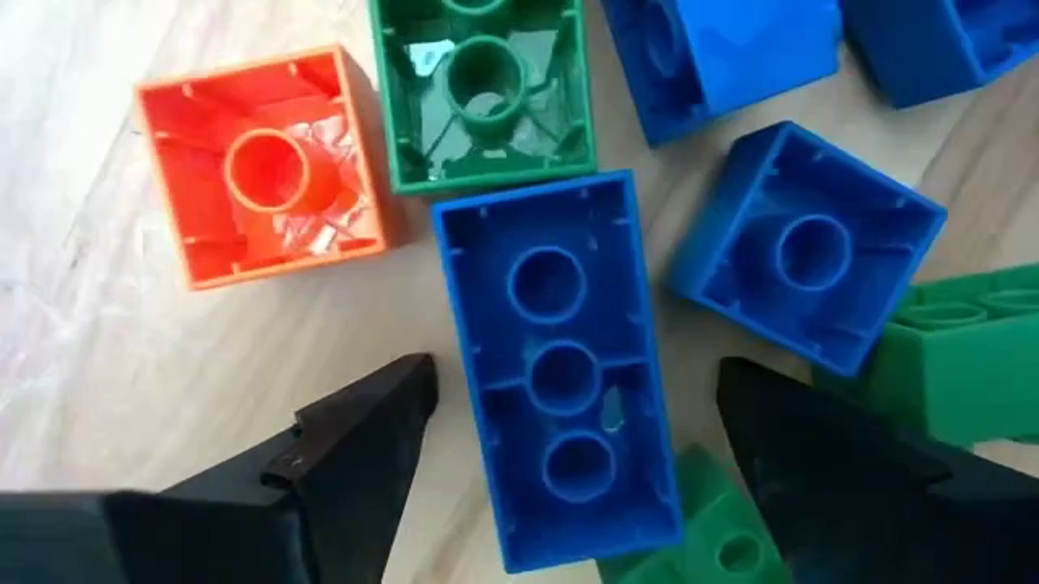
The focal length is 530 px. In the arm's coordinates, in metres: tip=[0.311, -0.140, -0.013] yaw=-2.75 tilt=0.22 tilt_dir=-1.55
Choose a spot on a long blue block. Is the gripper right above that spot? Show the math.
Long blue block: at (559, 373)
Going straight down, the gripper lands at: (572, 388)
Error right in the image ≈ -0.007 m
Error up in the image ≈ 0.010 m
Image right, in the arm's axes = (cos(yaw), sin(yaw)) = (cos(-2.75), sin(-2.75)) = (-0.924, -0.382)
Image up, in the arm's axes = (-sin(yaw), cos(yaw)) = (0.382, -0.924)
Move = error right * image right + error up * image up = -0.007 * (-0.924, -0.382) + 0.010 * (0.382, -0.924) = (0.010, -0.007) m
New position = tip + move = (0.311, -0.140) + (0.010, -0.007) = (0.321, -0.147) m
Distance to move = sqrt(0.010^2 + (-0.007)^2) = 0.012 m
Lined up (within 0.02 m)? 0.012 < 0.02, so yes
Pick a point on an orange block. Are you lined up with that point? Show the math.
Orange block: at (260, 163)
Going straight down, the gripper lands at: (572, 388)
Error right in the image ≈ -0.054 m
Error up in the image ≈ 0.045 m
Image right, in the arm's axes = (cos(yaw), sin(yaw)) = (cos(-2.75), sin(-2.75)) = (-0.924, -0.382)
Image up, in the arm's axes = (-sin(yaw), cos(yaw)) = (0.382, -0.924)
Move = error right * image right + error up * image up = -0.054 * (-0.924, -0.382) + 0.045 * (0.382, -0.924) = (0.067, -0.021) m
New position = tip + move = (0.311, -0.140) + (0.067, -0.021) = (0.378, -0.161) m
Distance to move = sqrt(0.067^2 + (-0.021)^2) = 0.070 m
Lined up (within 0.02 m)? 0.070 >= 0.02, so no
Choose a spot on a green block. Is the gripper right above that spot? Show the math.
Green block: at (479, 90)
Going straight down, the gripper lands at: (572, 388)
Error right in the image ≈ -0.018 m
Error up in the image ≈ 0.058 m
Image right, in the arm's axes = (cos(yaw), sin(yaw)) = (cos(-2.75), sin(-2.75)) = (-0.924, -0.382)
Image up, in the arm's axes = (-sin(yaw), cos(yaw)) = (0.382, -0.924)
Move = error right * image right + error up * image up = -0.018 * (-0.924, -0.382) + 0.058 * (0.382, -0.924) = (0.039, -0.047) m
New position = tip + move = (0.311, -0.140) + (0.039, -0.047) = (0.350, -0.187) m
Distance to move = sqrt(0.039^2 + (-0.047)^2) = 0.061 m
Lined up (within 0.02 m)? 0.061 >= 0.02, so no
